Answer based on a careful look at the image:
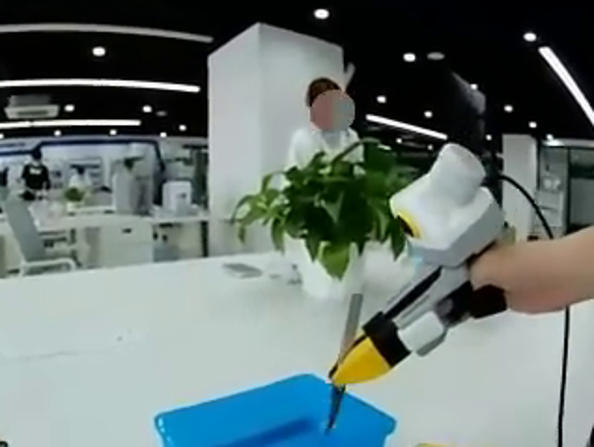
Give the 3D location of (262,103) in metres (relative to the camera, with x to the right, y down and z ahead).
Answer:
(-0.257, -0.992, 3.165)

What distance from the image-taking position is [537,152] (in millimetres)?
5062

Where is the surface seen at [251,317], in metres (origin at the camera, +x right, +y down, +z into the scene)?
(-0.082, 0.172, 0.710)

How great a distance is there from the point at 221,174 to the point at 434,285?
139.18 inches

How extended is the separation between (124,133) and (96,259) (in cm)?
298.6

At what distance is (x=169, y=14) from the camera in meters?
3.157

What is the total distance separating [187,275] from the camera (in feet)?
3.323

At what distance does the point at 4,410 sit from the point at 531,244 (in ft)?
1.763

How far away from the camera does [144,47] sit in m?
3.937

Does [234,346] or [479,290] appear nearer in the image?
[479,290]

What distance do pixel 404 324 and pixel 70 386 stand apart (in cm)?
39.3

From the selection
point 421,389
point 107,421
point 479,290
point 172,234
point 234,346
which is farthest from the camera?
point 172,234

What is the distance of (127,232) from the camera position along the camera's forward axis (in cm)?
268.0

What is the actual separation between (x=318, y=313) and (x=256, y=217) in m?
0.235

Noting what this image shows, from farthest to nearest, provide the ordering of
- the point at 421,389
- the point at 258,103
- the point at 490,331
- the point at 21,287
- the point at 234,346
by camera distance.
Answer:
the point at 258,103 → the point at 21,287 → the point at 490,331 → the point at 234,346 → the point at 421,389

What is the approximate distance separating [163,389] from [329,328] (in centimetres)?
32.8

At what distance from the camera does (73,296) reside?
0.767 meters

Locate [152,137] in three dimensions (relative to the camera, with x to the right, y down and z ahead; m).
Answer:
(-1.953, -1.221, 5.096)

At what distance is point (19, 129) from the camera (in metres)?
4.290

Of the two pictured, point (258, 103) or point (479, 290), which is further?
point (258, 103)

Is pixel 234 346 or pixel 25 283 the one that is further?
pixel 25 283

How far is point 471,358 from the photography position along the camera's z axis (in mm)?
544

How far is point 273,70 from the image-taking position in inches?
125.84
